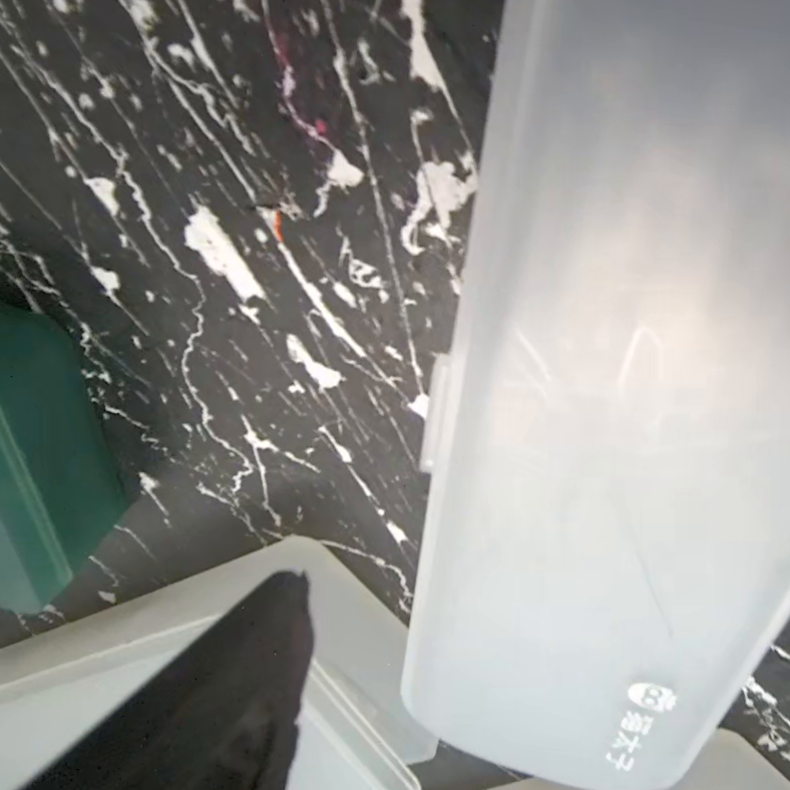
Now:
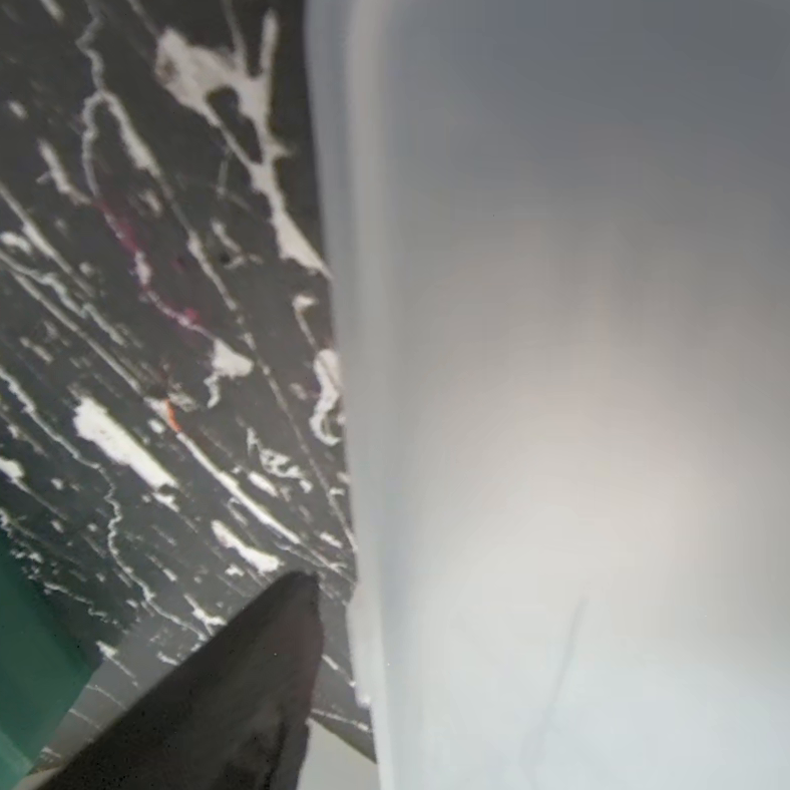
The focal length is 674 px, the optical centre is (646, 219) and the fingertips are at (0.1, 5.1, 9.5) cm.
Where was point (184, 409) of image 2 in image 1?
[291, 218]
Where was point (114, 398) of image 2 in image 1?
[229, 207]
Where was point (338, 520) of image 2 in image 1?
[404, 332]
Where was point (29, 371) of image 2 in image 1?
[157, 179]
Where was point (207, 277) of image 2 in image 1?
[343, 91]
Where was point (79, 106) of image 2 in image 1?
out of view
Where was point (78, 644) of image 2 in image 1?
[121, 474]
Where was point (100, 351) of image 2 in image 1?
[229, 160]
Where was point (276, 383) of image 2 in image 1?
[379, 193]
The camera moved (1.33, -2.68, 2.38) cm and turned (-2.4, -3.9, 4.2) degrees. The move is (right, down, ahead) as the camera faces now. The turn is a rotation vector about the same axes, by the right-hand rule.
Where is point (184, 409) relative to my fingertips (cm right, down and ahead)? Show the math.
In image 1: (291, 218)
Lens distortion: small
Corrected for the turn = (291, 218) rotated by (2.4, 3.9, -4.2) degrees = (347, 214)
Shift in y = 214 - 409 = -195 px
Pixels from centre = 214 - 219 = -5 px
Depth = (focal length * move down - pixels from centre * move ahead) / shift = (674 * (-2.68) - (-5) * 2.38) / (-195) = (-1806.32 - (-11.9)) / (-195) = -1794.42 / (-195) = 9.2 cm
Right of the camera: about -6.3 cm
Down from the camera: about 2.4 cm
From the fingertips = (right, down, depth) - fingertips = (-6.3, 2.4, 9.2) - (0.1, 5.1, 9.5) = (-6.4, -2.7, -0.3) cm
Is that point where the fingertips would close? no
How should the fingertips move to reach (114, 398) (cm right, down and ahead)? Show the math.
In image 1: (229, 207)
Lens distortion: small
Corrected for the turn = (229, 207) rotated by (2.4, 3.9, -4.2) degrees = (289, 208)
Shift in y = 208 - 398 = -190 px
Pixels from centre = 208 - 219 = -11 px
Depth = (focal length * move down - pixels from centre * move ahead) / shift = (674 * (-2.68) - (-11) * 2.38) / (-190) = (-1806.32 - (-26.18)) / (-190) = -1780.14 / (-190) = 9.4 cm
Right of the camera: about -7.4 cm
Down from the camera: about 2.3 cm
From the fingertips = (right, down, depth) - fingertips = (-7.4, 2.3, 9.4) - (0.1, 5.1, 9.5) = (-7.5, -2.8, -0.1) cm
Is that point where the fingertips would close? no
